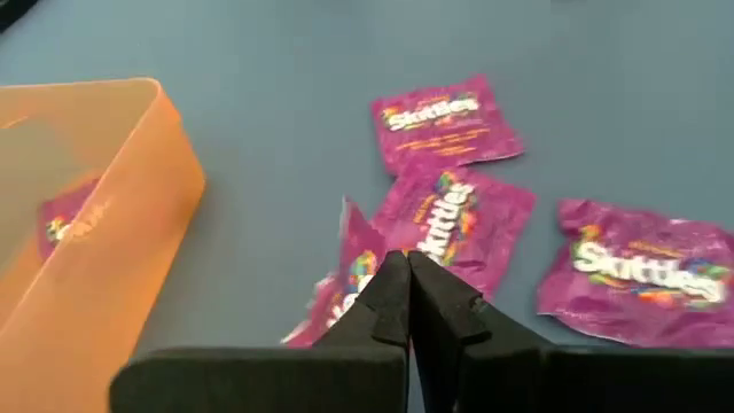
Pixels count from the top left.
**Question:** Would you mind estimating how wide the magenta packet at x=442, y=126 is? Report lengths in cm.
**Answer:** Around 8.1 cm.

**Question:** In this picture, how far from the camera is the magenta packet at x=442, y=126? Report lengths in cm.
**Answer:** Around 23.5 cm.

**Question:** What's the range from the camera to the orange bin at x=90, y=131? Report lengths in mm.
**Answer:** Around 228 mm.

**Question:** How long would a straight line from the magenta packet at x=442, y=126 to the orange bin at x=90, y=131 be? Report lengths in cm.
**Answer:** Around 21.9 cm.

